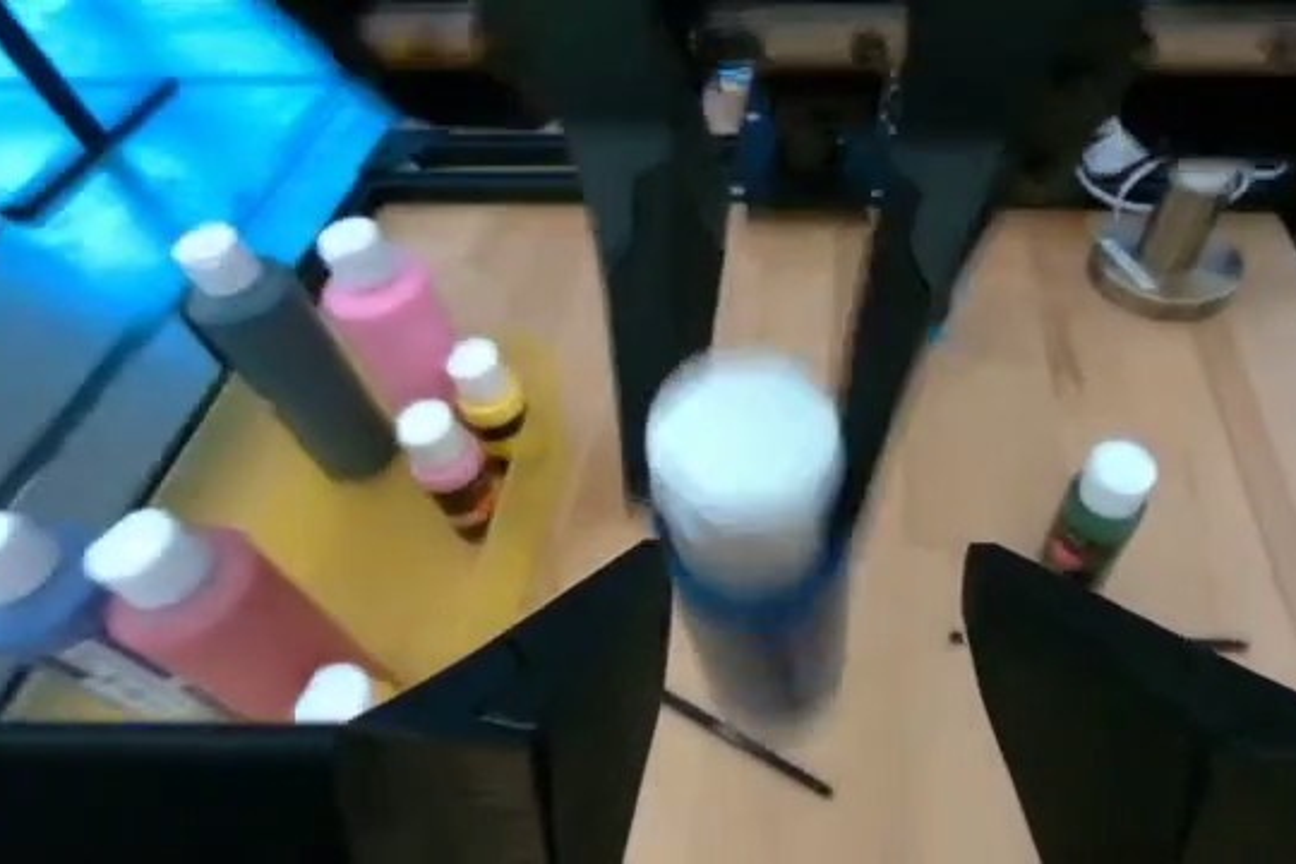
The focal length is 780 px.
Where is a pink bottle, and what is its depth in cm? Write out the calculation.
Location: (382, 308)
Edges: (334, 223), (441, 396)
Span in the image = √((441 − 334)² + (396 − 223)²) = 203 px
Actual span ≈ 9.6 cm
Distance from the camera = focal length × actual span / span in the image = 780 × 9.6 / 203 = 36.9 cm
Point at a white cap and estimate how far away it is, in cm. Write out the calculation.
Location: (147, 562)
Edges: (108, 529), (191, 594)
Span in the image = √((191 − 108)² + (594 − 529)²) = 105 px
Actual span ≈ 3.4 cm
Distance from the camera = focal length × actual span / span in the image = 780 × 3.4 / 105 = 25.3 cm
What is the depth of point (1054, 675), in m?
0.08
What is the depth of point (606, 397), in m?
0.50
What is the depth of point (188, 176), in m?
2.31
